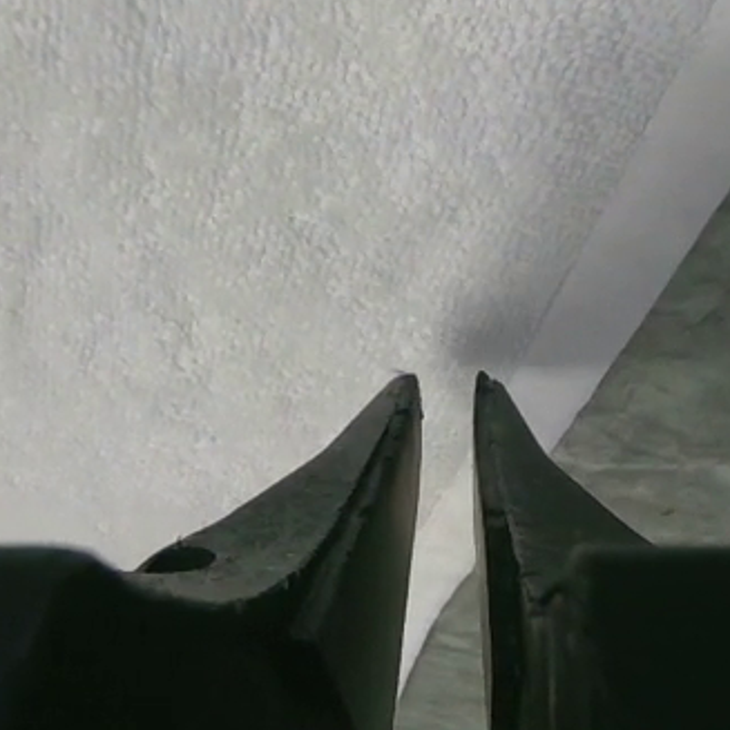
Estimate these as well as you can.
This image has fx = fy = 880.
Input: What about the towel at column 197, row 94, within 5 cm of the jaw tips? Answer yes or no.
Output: no
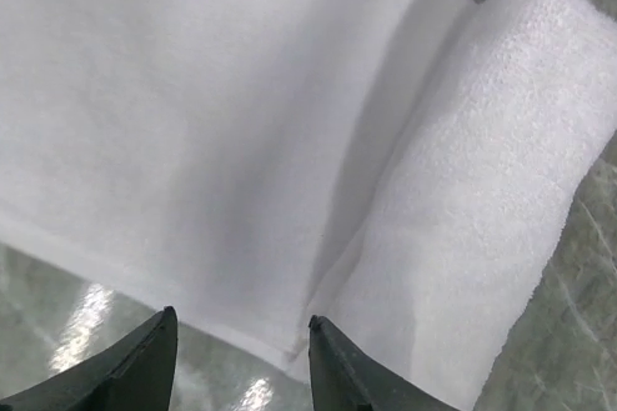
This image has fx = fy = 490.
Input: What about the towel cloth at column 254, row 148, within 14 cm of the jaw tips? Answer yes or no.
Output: yes
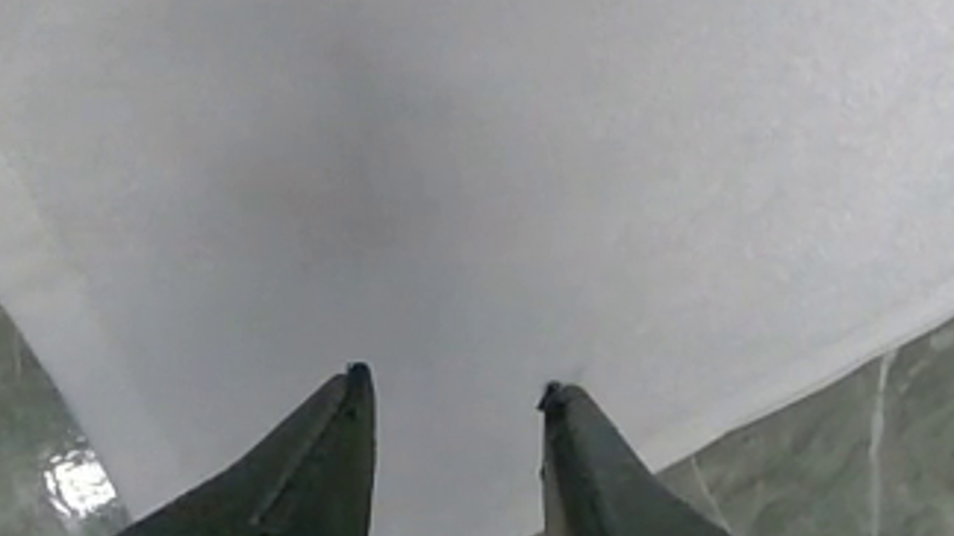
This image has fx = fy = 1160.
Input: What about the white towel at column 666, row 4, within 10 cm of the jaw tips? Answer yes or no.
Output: no
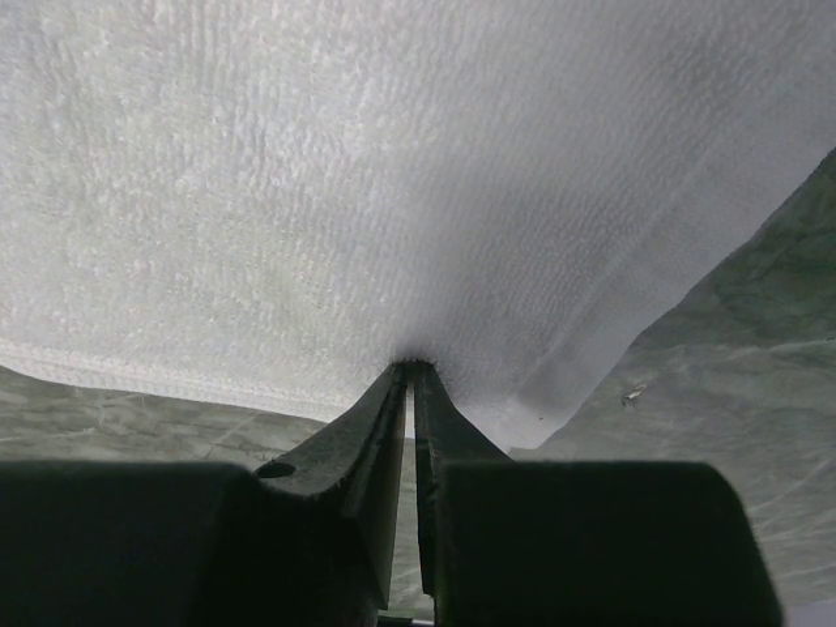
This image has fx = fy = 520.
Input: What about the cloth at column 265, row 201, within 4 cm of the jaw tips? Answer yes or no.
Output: no
